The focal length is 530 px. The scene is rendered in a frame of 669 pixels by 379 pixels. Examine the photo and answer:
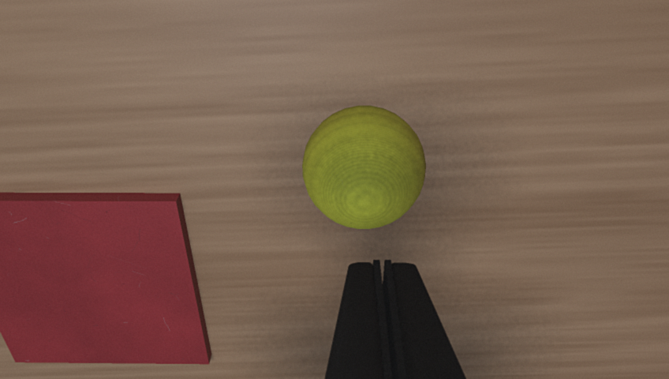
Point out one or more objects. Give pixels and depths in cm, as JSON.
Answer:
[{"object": "tile", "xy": [99, 279], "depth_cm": 23.6}, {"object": "ball", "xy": [364, 166], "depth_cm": 16.3}]

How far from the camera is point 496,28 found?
0.179 metres

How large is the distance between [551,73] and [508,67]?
1.5 cm

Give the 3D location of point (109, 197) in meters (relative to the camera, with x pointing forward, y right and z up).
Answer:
(0.215, -0.091, -0.003)

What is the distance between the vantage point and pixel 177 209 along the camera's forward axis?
0.704ft

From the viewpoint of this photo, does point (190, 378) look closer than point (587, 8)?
No

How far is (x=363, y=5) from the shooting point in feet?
0.577

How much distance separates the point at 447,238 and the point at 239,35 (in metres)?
0.119

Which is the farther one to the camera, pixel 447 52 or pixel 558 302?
pixel 558 302

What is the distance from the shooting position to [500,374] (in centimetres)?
27.5

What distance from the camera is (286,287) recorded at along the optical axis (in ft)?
0.804

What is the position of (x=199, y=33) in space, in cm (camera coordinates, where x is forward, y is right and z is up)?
(18.2, -4.7, 5.4)

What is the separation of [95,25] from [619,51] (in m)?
0.181

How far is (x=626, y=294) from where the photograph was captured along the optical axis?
9.60 inches

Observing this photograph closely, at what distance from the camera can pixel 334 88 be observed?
19.2cm

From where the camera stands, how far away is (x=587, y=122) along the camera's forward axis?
198 millimetres

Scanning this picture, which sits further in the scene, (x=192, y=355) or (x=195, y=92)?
(x=192, y=355)

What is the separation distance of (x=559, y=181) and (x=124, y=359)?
220 millimetres
